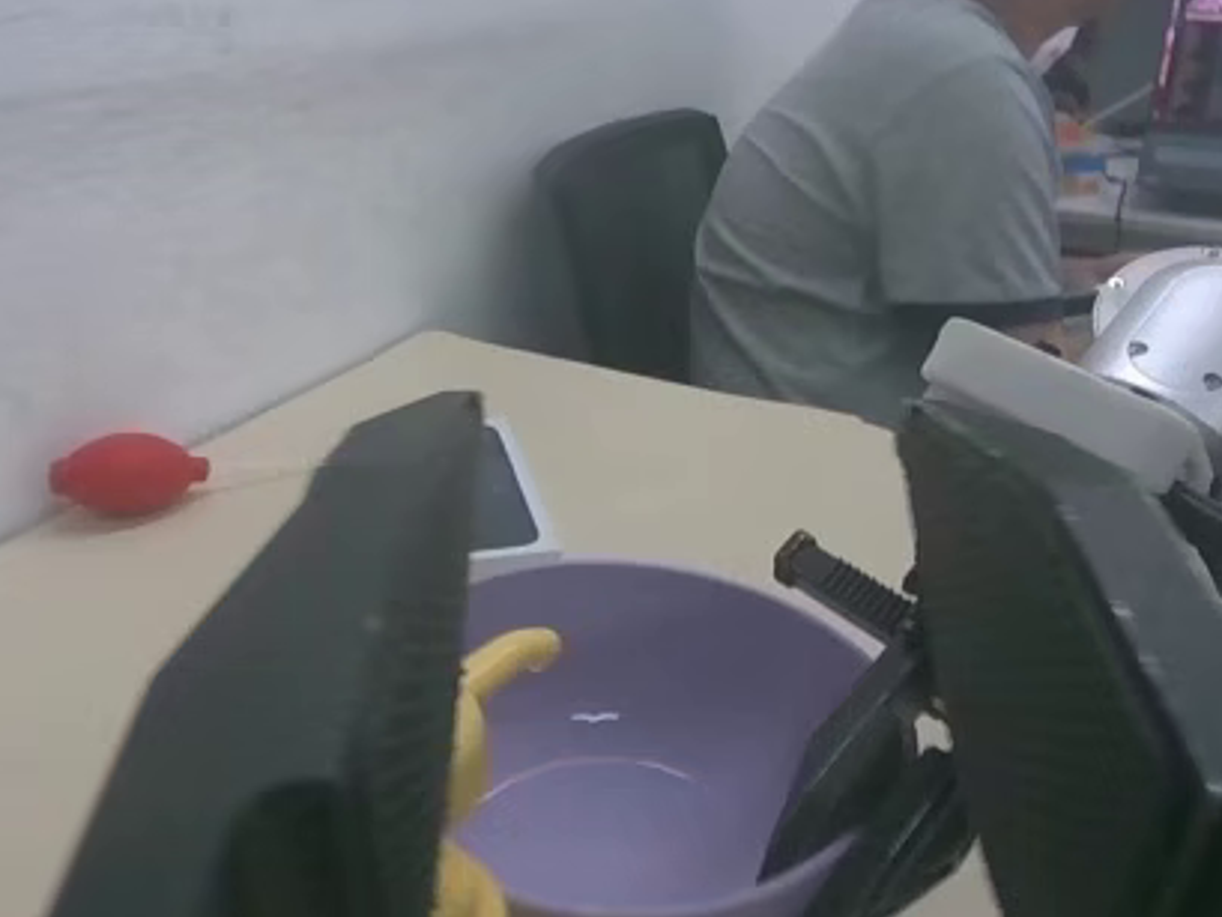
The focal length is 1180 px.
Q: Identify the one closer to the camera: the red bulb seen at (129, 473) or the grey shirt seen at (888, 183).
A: Closer: the red bulb
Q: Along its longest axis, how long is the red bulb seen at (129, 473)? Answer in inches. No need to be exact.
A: I make the red bulb seen at (129, 473) about 3 inches.
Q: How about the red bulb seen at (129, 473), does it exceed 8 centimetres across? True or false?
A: false
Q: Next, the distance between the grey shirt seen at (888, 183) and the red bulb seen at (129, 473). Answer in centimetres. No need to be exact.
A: Around 62 centimetres.
